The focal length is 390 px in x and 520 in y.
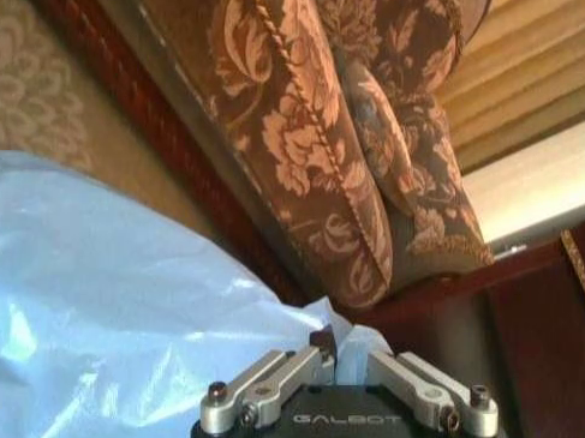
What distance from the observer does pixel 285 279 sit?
3.995 ft

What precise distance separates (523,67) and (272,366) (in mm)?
3008

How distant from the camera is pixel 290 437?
4.73 inches

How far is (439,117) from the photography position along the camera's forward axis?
1.61 metres

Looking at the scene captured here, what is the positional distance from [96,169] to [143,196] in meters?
0.11

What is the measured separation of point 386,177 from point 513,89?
2094 mm

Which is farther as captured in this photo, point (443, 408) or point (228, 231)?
point (228, 231)

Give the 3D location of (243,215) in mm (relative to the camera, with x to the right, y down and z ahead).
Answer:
(-126, -7, 1021)

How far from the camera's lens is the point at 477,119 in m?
2.88

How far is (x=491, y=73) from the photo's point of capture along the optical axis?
2632mm

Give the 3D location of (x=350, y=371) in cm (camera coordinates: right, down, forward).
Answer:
(2.5, 4.9, 16.7)

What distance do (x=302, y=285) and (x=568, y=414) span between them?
83.7cm

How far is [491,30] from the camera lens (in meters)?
2.42

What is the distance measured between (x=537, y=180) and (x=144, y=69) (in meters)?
2.40

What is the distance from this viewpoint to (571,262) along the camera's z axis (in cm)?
55.0

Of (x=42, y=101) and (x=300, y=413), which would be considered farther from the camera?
(x=42, y=101)

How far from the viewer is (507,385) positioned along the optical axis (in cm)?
51.7

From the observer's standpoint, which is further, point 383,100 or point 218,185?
point 383,100

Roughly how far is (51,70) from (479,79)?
8.731ft

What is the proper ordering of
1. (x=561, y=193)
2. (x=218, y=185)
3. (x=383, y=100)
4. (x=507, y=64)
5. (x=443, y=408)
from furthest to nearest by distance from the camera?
1. (x=507, y=64)
2. (x=561, y=193)
3. (x=383, y=100)
4. (x=218, y=185)
5. (x=443, y=408)

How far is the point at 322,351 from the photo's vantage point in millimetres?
165

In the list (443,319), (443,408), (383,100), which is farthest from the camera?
(383,100)

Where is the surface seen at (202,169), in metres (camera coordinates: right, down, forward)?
(-0.206, -0.086, 0.915)
